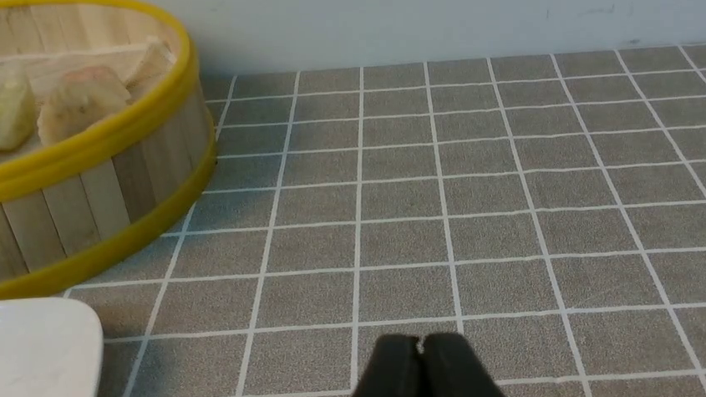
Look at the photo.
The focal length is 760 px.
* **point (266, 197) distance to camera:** 18 inches.
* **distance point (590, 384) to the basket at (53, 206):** 10 inches.
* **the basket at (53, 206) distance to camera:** 14 inches.
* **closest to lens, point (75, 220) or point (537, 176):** Point (75, 220).
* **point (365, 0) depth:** 22 inches.
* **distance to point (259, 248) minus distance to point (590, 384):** 4 inches.
